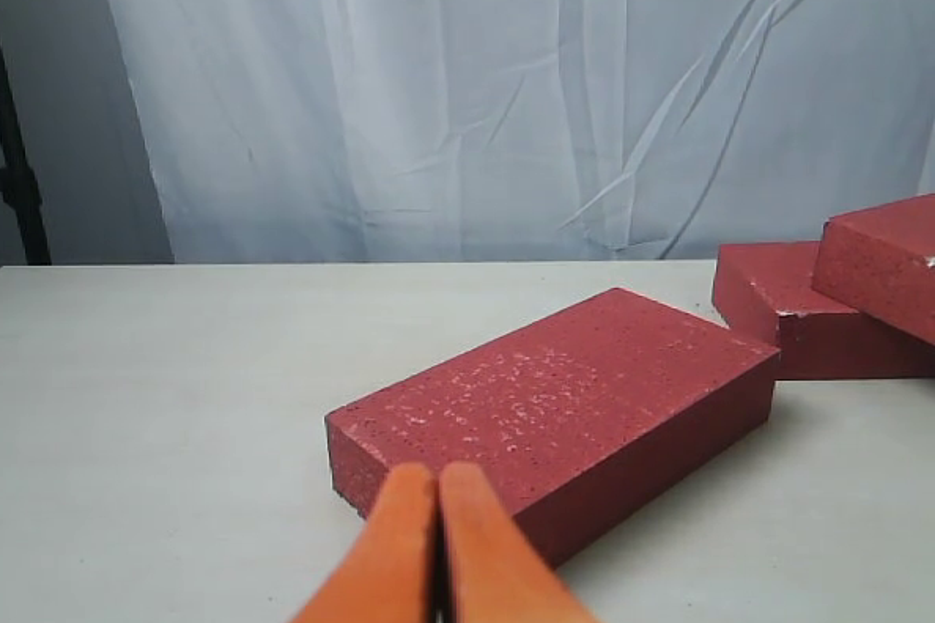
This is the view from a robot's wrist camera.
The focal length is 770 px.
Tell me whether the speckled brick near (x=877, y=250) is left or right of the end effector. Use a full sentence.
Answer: Horizontally, the speckled brick near (x=877, y=250) is offset from the gripper to the right.
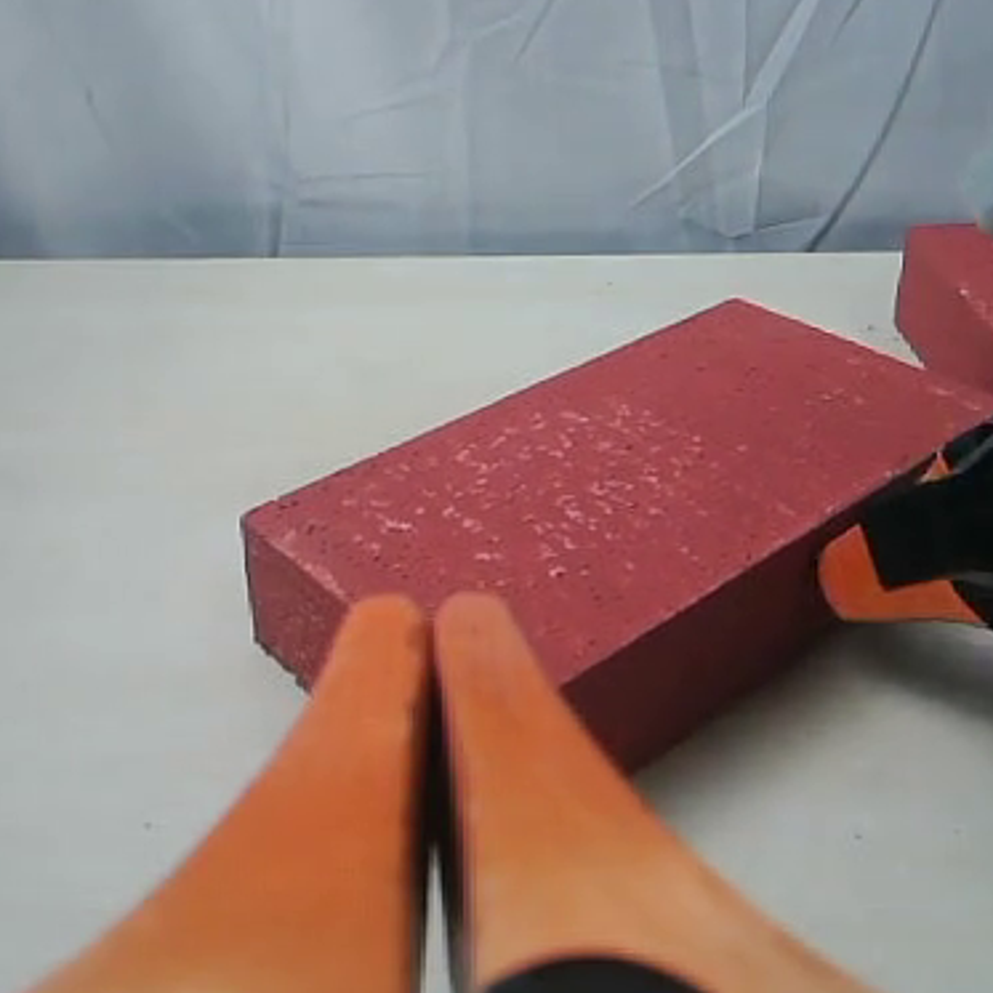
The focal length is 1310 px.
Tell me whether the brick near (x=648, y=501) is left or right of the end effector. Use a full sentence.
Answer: Horizontally, the brick near (x=648, y=501) is offset from the gripper to the right.
